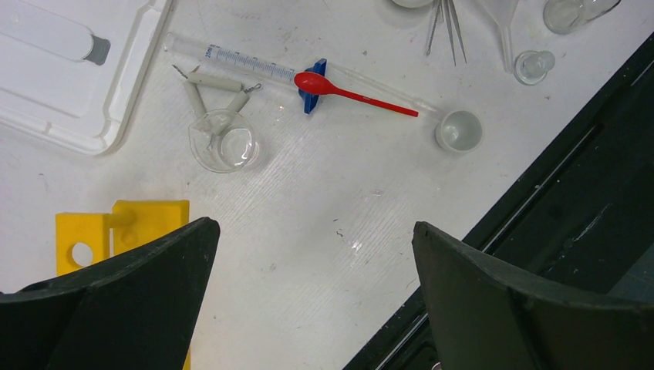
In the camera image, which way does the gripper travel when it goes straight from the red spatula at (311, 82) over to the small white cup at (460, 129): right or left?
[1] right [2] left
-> 1
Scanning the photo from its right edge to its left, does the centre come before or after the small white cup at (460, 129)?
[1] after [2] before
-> 1
